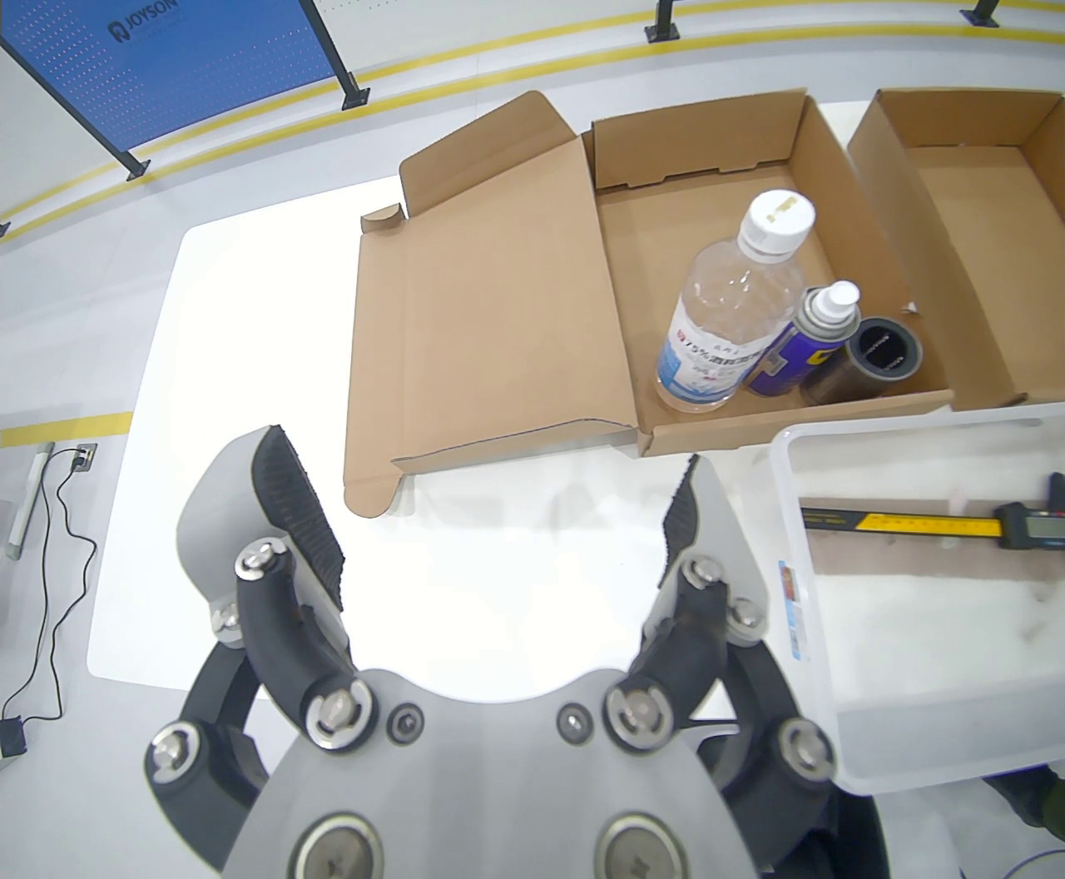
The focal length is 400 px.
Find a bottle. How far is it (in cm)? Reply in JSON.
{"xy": [745, 285], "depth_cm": 21.2}
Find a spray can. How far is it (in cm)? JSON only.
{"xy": [826, 319], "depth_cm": 24.5}
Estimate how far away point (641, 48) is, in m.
1.62
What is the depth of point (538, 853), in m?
0.05
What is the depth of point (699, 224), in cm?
39.5
